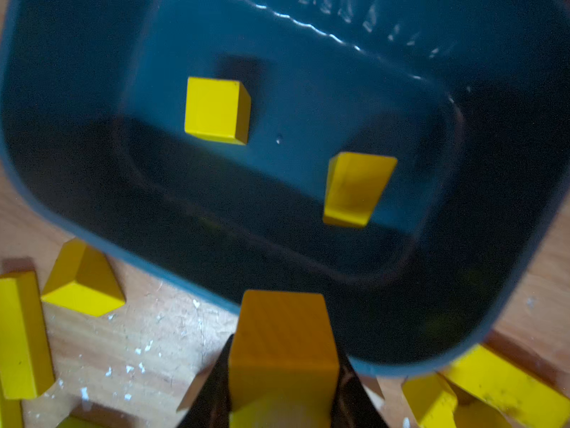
Operator: What's the camera's distance to the blue bin near 58,148? Answer in centimeters. Format: JSON
Robot: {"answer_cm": 13.7}
Operator: Say the depth of pixel 206,310. Answer in centimeters. Format: JSON
Robot: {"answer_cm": 18.3}
Operator: Figure out the depth difference between pixel 114,97 and the closer pixel 556,202
Answer in centimeters. Format: JSON
Robot: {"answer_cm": 6.2}
Operator: Quick one: depth of pixel 242,168? Answer in centimeters. Format: JSON
Robot: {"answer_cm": 16.6}
Operator: Length of the straight line joining pixel 114,97 and the blue bin near 58,148? Answer in centimeters. Format: JSON
Robot: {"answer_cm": 4.9}
Operator: How far away from the viewer does pixel 405,130 sit? Answer in centimeters. Format: JSON
Robot: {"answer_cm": 15.4}
